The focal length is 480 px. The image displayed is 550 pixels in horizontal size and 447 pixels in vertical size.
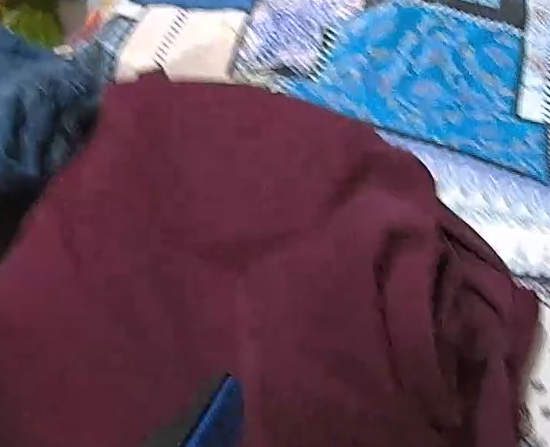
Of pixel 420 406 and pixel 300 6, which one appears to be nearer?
pixel 420 406

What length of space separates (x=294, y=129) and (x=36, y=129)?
28.8cm

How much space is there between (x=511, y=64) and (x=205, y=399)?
501 millimetres

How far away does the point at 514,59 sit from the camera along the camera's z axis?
1.529 ft

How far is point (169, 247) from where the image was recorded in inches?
8.75

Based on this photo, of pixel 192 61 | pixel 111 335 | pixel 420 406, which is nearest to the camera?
pixel 420 406

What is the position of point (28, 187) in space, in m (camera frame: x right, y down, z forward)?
(-0.221, -0.034, 0.389)

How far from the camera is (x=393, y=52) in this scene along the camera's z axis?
0.493 metres

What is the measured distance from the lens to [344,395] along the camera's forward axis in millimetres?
158

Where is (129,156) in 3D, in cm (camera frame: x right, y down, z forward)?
(-8.0, -3.6, 25.4)

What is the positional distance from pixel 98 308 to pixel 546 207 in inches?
11.99

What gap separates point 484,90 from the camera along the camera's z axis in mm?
462

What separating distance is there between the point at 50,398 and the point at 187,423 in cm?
15.1

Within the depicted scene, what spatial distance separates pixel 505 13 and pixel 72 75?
19.66 inches

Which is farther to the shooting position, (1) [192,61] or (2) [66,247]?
(1) [192,61]

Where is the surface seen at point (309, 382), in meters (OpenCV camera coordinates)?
(0.011, 0.055, 0.162)

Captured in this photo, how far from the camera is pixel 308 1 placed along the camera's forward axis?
649 mm

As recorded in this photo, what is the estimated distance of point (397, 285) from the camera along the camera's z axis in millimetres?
167

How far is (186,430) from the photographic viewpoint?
0.089 m

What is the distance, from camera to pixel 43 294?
22.0 centimetres

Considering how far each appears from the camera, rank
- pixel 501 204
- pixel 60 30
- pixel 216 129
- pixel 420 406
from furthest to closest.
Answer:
pixel 60 30 → pixel 501 204 → pixel 216 129 → pixel 420 406

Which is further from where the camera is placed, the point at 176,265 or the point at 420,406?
the point at 176,265

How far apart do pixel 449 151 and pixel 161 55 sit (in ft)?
1.453
